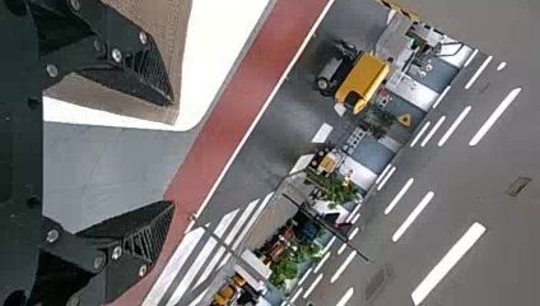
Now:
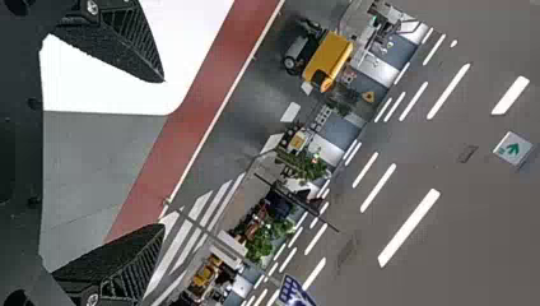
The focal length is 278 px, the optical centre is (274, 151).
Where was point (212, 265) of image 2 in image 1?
[234, 285]
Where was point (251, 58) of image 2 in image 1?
[284, 78]
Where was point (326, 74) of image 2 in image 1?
[360, 96]
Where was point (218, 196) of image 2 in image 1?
[244, 215]
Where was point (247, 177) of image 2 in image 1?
[275, 197]
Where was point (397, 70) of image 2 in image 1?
[437, 94]
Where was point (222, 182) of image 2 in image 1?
[249, 201]
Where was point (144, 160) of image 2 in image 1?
[174, 174]
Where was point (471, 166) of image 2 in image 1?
[524, 200]
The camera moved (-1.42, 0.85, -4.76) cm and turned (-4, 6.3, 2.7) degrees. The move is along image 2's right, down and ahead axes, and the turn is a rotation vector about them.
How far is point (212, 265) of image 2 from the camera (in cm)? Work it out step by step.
In image 1: (234, 285)
Lens distortion: small
Corrected for the turn = (234, 285) rotated by (4, -6.3, -2.7) degrees = (210, 267)
Shift in x = 210 - 212 = -2 px, too small to triangulate
Depth by eye: about 814.1 cm
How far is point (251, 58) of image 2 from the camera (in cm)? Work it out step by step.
In image 1: (284, 78)
Lens distortion: small
Corrected for the turn = (284, 78) rotated by (4, -6.3, -2.7) degrees = (249, 57)
Shift in x = 249 - 251 = -2 px, too small to triangulate
Depth by eye: about 297.1 cm
